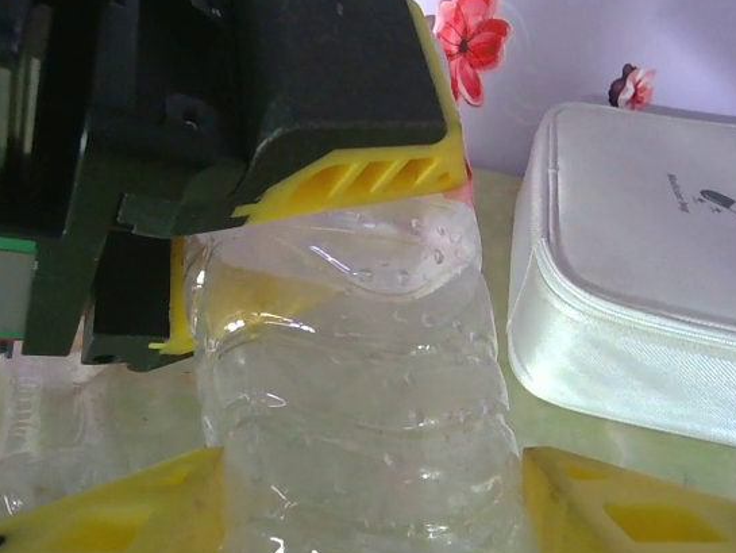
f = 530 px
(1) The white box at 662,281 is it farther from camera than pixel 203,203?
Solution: Yes
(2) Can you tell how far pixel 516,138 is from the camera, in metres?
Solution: Its depth is about 0.526 m.
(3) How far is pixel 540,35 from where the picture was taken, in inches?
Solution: About 18.2 in.
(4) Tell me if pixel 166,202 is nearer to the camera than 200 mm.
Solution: Yes
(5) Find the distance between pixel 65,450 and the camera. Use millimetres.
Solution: Around 297 mm.
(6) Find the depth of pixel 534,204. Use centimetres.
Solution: 35.1 cm or so.
